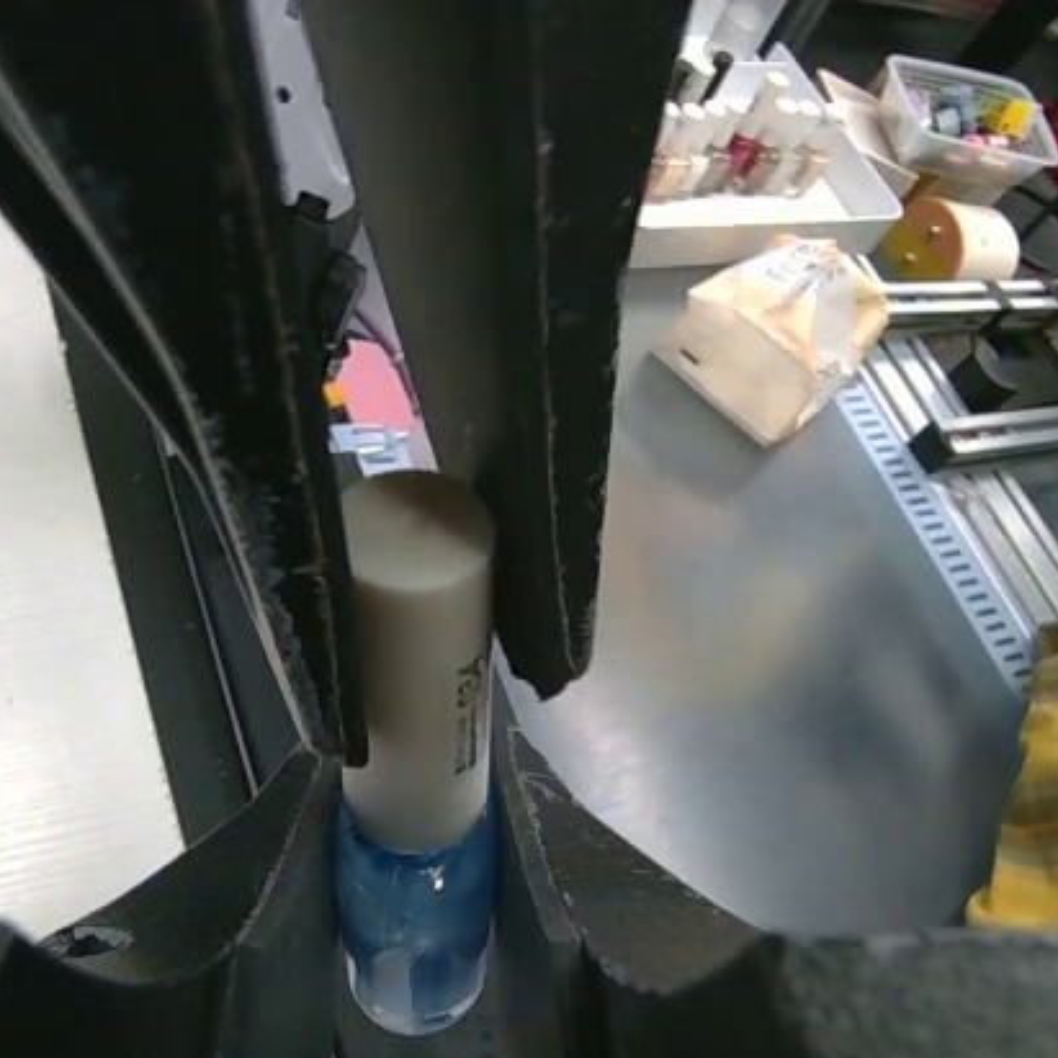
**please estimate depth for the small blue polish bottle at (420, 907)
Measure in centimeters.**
11.7 cm.

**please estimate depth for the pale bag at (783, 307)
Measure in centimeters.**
60.8 cm.

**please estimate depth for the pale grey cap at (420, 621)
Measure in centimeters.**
8.5 cm.

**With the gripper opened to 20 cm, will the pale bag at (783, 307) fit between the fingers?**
Yes.

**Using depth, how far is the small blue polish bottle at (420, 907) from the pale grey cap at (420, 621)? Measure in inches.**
1.8 in.

